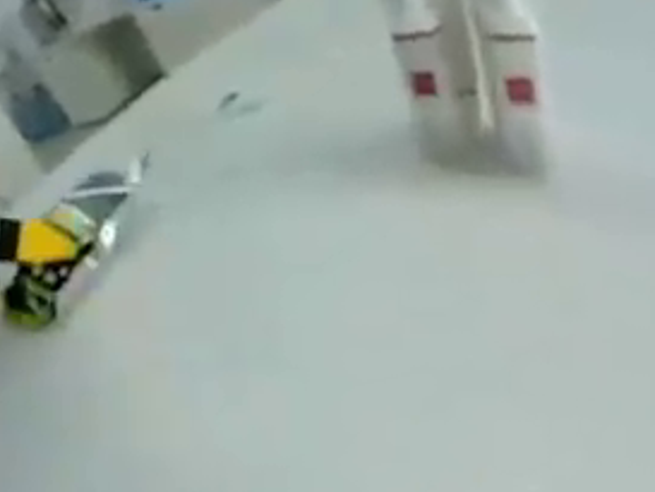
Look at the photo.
Seen from the camera, of the spot at column 353, row 452 and the spot at column 457, row 121 the further one is the spot at column 457, row 121.
As the crow flies, the spot at column 353, row 452 to the spot at column 116, row 94 is 377.3 cm.
In terms of distance to the camera, between the spot at column 205, row 334 and the spot at column 77, row 306 the larger belongs to the spot at column 77, row 306.
